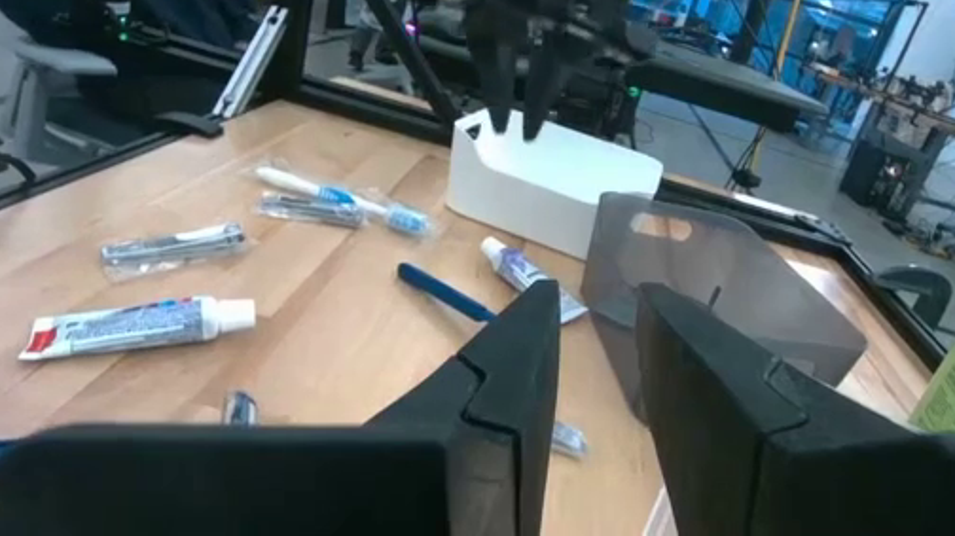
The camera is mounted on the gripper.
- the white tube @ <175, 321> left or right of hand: Left.
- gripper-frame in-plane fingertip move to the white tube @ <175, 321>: 21.1 cm left, 12.0 cm down.
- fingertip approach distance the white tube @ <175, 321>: 18.5 cm.
